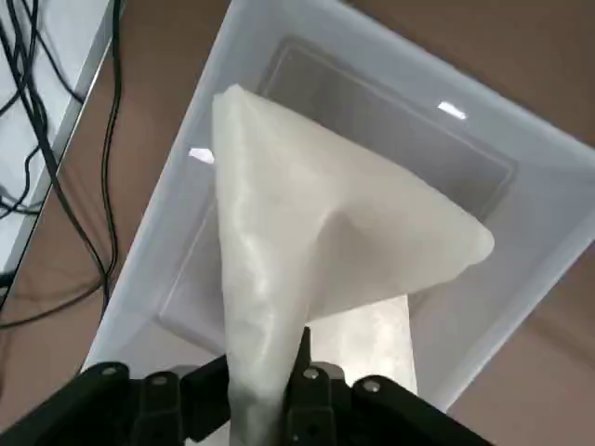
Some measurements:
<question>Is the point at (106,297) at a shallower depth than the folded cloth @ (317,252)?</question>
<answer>no</answer>
